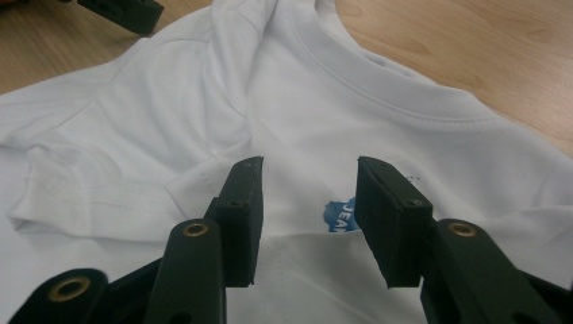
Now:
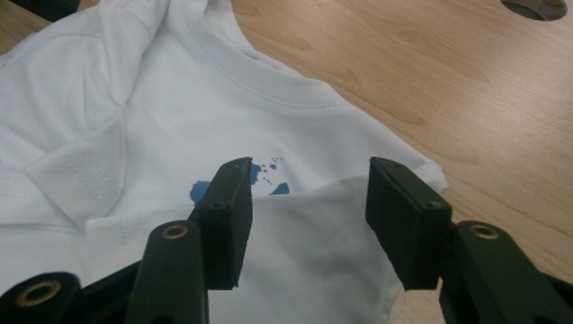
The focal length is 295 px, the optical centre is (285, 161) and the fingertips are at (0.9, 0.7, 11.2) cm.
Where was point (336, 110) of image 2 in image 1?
[488, 125]
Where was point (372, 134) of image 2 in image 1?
[538, 155]
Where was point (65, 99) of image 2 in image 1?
[180, 107]
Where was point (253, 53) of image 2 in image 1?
[376, 57]
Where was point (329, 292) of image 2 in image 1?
out of view
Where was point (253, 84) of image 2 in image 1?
[377, 92]
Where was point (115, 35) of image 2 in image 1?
[229, 39]
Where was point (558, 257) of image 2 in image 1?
out of view
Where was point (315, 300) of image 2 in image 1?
out of view
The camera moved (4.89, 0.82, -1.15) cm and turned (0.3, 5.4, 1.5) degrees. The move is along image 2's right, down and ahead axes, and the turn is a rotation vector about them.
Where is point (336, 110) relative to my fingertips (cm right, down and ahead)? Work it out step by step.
In image 1: (488, 125)
Lens distortion: small
Corrected for the turn = (488, 125) rotated by (-0.3, -5.4, -1.5) degrees = (448, 124)
Shift in x = 448 - 336 = 112 px
Pixels from centre = 448 - 285 = 163 px
Depth = (focal length × move right - pixels from centre × move ahead) / shift = (295 × 4.89 - 163 × (-1.15)) / 112 = (1442.55 - (-187.45)) / 112 = 1630 / 112 = 14.6 cm
Right of the camera = (x - centre x) × depth / focal length = (336 - 285) × 14.6 / 295 = 2.5 cm
Down from the camera = (y - centre y) × depth / focal length = (110 - 161) × 14.6 / 295 = -2.5 cm
Offset = (right, down, depth) - fingertips = (2.5, -2.5, 14.6) - (0.9, 0.7, 11.2) = (1.6, -3.2, 3.4) cm
Would the fingertips close on that exact spot? no
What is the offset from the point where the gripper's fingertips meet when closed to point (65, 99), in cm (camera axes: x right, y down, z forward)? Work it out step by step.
In image 1: (180, 107)
Lens distortion: small
Corrected for the turn = (180, 107) rotated by (-0.3, -5.4, -1.5) degrees = (146, 110)
Shift in x = 146 - 65 = 81 px
Pixels from centre = 146 - 285 = -139 px
Depth = (focal length × move right - pixels from centre × move ahead) / shift = (295 × 4.89 - (-139) × (-1.15)) / 81 = (1442.55 - 159.85) / 81 = 1282.7 / 81 = 15.8 cm
Right of the camera = (x - centre x) × depth / focal length = (65 - 285) × 15.8 / 295 = -11.8 cm
Down from the camera = (y - centre y) × depth / focal length = (99 - 161) × 15.8 / 295 = -3.3 cm
Offset = (right, down, depth) - fingertips = (-11.8, -3.3, 15.8) - (0.9, 0.7, 11.2) = (-12.7, -4.0, 4.6) cm
Would the fingertips close on that exact spot? no
